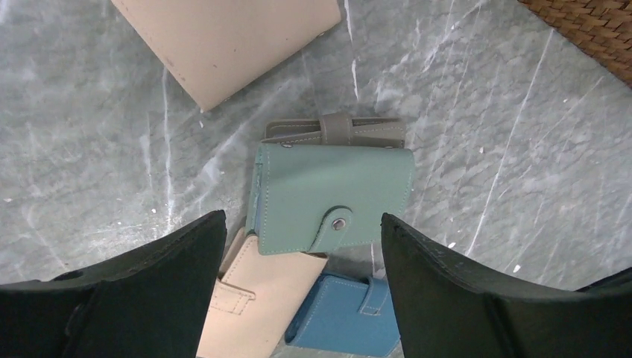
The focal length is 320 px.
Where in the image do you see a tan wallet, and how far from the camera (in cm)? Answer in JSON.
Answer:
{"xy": [261, 291], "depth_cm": 23.5}

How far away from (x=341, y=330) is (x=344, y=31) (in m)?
0.236

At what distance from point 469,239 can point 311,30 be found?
249mm

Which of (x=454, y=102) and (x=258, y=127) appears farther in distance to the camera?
(x=454, y=102)

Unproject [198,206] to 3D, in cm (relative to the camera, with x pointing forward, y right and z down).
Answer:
(22.6, -8.2, 1.8)

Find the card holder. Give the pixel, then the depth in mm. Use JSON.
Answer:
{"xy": [335, 193], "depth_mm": 209}

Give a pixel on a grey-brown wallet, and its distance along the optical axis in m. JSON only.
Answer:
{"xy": [335, 130], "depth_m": 0.210}

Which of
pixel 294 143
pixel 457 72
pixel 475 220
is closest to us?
pixel 294 143

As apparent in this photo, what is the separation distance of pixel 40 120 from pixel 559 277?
0.519 meters

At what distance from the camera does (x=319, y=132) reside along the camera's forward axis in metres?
0.210

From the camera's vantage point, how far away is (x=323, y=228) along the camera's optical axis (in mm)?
216

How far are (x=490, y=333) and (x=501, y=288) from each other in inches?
0.51

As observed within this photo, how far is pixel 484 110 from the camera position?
274 millimetres

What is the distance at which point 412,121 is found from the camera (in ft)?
0.841

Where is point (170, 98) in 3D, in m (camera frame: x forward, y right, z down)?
(0.199, -0.090, -0.051)

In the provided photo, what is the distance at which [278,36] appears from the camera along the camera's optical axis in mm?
187

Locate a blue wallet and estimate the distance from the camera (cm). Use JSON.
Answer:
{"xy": [343, 321], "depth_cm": 27.1}

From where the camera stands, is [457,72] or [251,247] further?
[457,72]

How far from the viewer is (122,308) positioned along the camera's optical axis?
0.070 m

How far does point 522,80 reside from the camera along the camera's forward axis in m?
0.277

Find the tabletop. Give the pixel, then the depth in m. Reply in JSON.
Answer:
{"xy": [89, 171], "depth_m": 0.198}

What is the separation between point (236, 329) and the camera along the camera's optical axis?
0.238 metres
